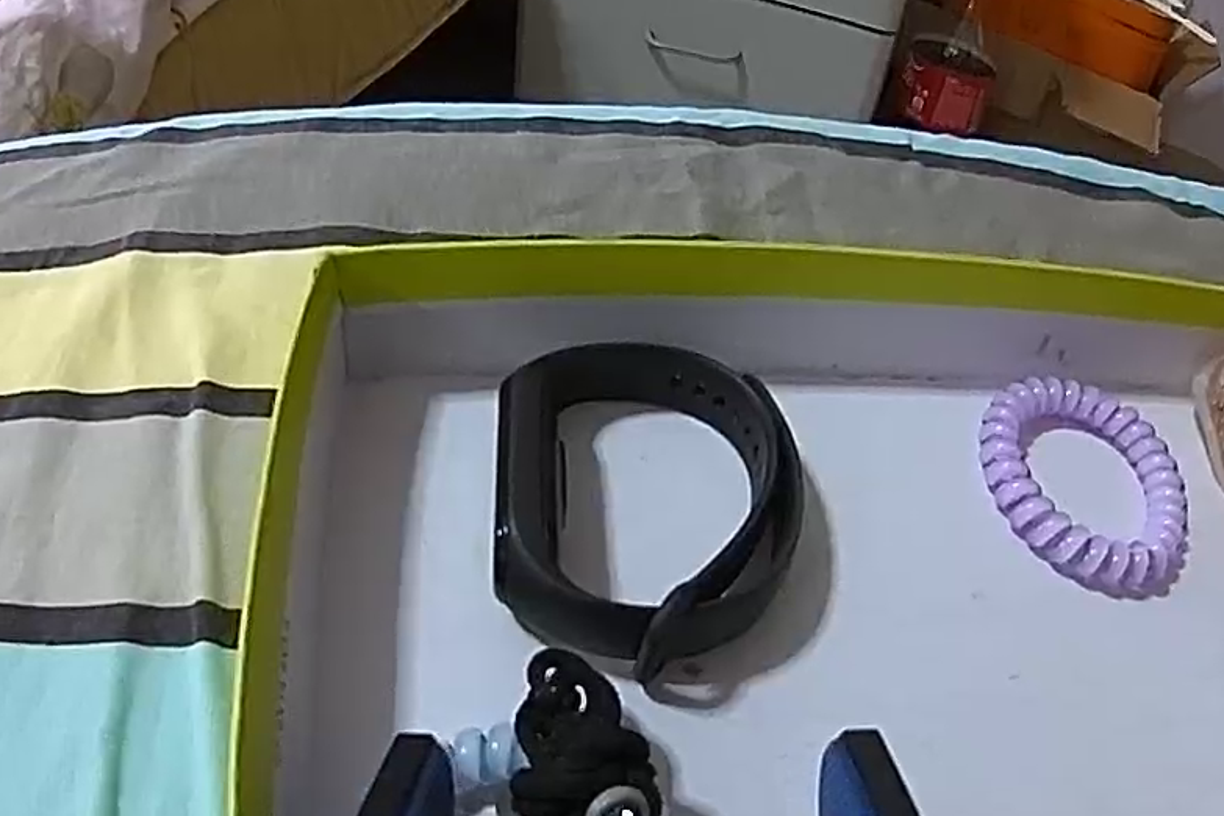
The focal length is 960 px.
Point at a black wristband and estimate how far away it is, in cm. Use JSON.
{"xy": [737, 586], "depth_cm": 15.3}
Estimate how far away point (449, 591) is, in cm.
16.2
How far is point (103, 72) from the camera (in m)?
0.43
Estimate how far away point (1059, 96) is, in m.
0.96
